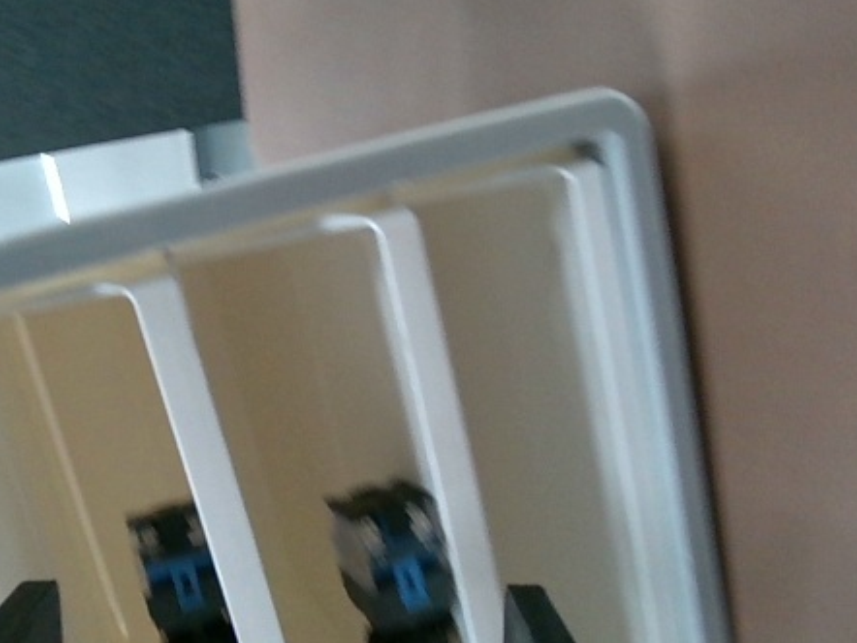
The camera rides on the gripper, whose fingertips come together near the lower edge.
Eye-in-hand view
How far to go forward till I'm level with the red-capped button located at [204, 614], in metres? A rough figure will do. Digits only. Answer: 0.08
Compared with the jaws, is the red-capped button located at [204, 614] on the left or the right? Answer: left
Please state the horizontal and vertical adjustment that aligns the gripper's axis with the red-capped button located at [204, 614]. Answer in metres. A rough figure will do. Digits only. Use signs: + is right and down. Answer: (-0.03, 0.03)
